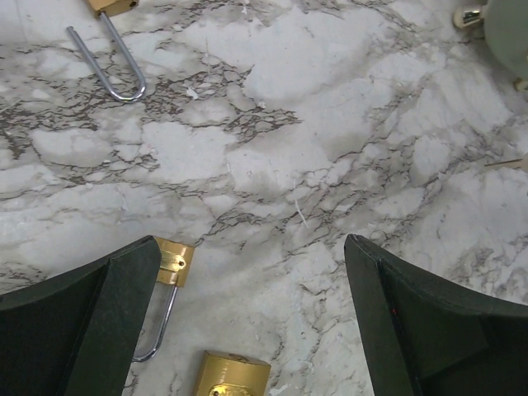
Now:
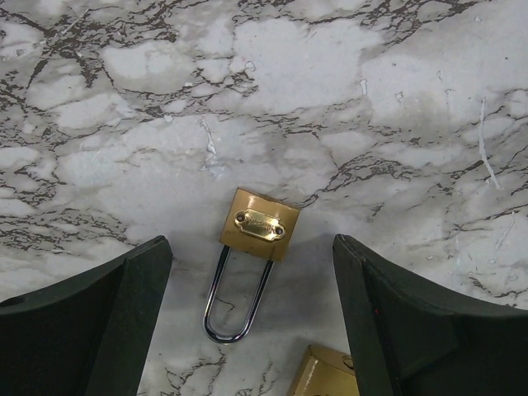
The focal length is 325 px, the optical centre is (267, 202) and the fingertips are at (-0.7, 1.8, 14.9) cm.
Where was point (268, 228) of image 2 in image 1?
[174, 262]
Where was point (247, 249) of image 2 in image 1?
[159, 279]
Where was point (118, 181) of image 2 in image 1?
[40, 236]
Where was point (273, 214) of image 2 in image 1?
[177, 252]
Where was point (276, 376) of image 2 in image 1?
[181, 384]
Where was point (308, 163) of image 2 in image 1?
[196, 216]
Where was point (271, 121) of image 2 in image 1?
[170, 188]
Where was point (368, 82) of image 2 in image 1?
[230, 164]
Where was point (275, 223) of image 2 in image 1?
[179, 258]
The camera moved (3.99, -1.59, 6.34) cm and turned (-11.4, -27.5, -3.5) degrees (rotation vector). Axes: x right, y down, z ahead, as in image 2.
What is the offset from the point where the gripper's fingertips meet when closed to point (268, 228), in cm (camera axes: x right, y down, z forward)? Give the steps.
Match in image 1: (174, 262)
Lens distortion: small
Corrected for the turn = (174, 262) rotated by (11.4, 27.5, 3.5) degrees = (333, 194)
Parallax in x = 333 - 268 = 65 px
Pixels from centre = 333 - 267 = 66 px
Depth = (focal length * move right - pixels from centre * move ahead) / parallax = (325 * 3.99 - 66 * 6.34) / 65 = (1296.75 - 418.44) / 65 = 878.31 / 65 = 13.5 cm
Right of the camera = (x - centre x) * depth / focal length = (268 - 267) * 13.5 / 325 = 0.0 cm
Down from the camera = (y - centre y) * depth / focal length = (228 - 202) * 13.5 / 325 = 1.1 cm
From the fingertips = (right, down, depth) - fingertips = (0.0, 1.1, 13.5) - (-0.7, 1.8, 14.9) = (0.7, -0.7, -1.4) cm
If I closed now, would that point be between the fingertips? maybe
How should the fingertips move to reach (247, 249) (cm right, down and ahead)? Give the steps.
Match in image 1: (159, 279)
Lens distortion: small
Corrected for the turn = (159, 279) rotated by (11.4, 27.5, 3.5) degrees = (318, 208)
Parallax in x = 318 - 247 = 71 px
Pixels from centre = 318 - 267 = 51 px
Depth = (focal length * move right - pixels from centre * move ahead) / parallax = (325 * 3.99 - 51 * 6.34) / 71 = (1296.75 - 323.34) / 71 = 973.41 / 71 = 13.7 cm
Right of the camera = (x - centre x) * depth / focal length = (247 - 267) * 13.7 / 325 = -0.8 cm
Down from the camera = (y - centre y) * depth / focal length = (249 - 202) * 13.7 / 325 = 2.0 cm
From the fingertips = (right, down, depth) - fingertips = (-0.8, 2.0, 13.7) - (-0.7, 1.8, 14.9) = (-0.1, 0.2, -1.2) cm
If I closed now, would that point be between the fingertips? yes
